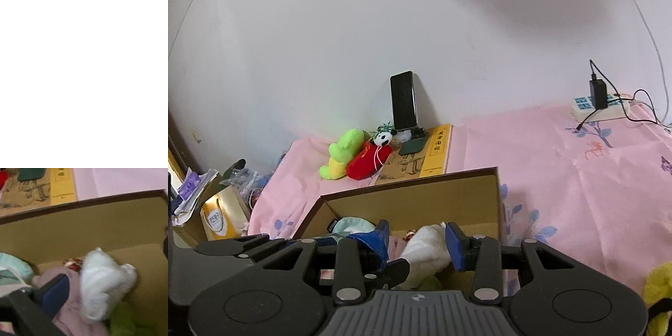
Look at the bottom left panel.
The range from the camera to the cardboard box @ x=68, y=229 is 33 cm.
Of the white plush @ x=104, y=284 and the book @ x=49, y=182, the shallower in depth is the white plush.
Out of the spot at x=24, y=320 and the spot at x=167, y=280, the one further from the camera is the spot at x=167, y=280.
